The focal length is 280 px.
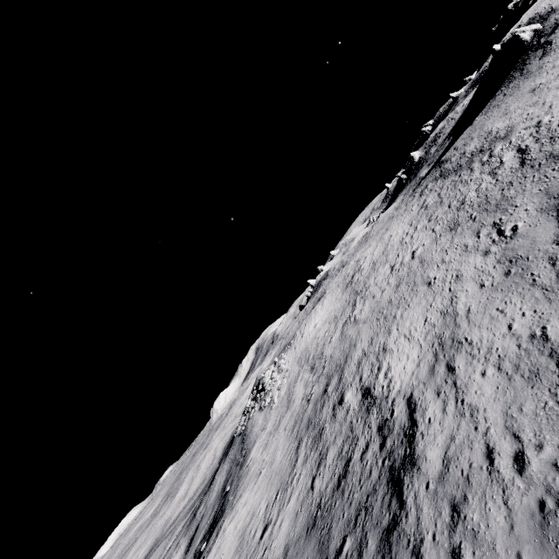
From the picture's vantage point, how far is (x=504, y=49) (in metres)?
37.1

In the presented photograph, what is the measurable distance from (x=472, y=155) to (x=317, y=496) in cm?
3631

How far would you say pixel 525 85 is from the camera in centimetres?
3028

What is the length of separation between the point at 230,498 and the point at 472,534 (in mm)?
28043

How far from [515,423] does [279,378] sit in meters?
33.6

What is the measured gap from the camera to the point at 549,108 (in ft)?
73.6

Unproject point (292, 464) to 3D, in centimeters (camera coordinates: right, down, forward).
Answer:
(101, 1478, 2236)

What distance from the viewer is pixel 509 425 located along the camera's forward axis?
9414mm

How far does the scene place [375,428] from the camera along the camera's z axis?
16219 millimetres

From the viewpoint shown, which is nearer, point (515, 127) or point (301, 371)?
point (515, 127)

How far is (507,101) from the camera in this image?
32.2 metres

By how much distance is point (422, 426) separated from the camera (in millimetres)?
12961

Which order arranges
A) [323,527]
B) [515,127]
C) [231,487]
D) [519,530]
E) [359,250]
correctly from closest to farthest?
[519,530], [323,527], [515,127], [231,487], [359,250]

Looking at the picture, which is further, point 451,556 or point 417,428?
point 417,428

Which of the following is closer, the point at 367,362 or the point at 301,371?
the point at 367,362

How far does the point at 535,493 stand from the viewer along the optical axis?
7.48 m

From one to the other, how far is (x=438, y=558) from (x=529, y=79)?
141ft

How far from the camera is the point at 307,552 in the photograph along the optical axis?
1405cm

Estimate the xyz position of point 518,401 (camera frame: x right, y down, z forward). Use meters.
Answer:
(8.33, 4.25, 9.74)

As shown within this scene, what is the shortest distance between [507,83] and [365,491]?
161 feet

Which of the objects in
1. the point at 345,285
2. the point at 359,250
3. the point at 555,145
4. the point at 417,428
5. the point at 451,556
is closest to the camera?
the point at 451,556

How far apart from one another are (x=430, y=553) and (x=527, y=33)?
176 ft

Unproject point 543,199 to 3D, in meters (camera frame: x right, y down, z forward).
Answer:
(15.30, -4.63, 16.19)
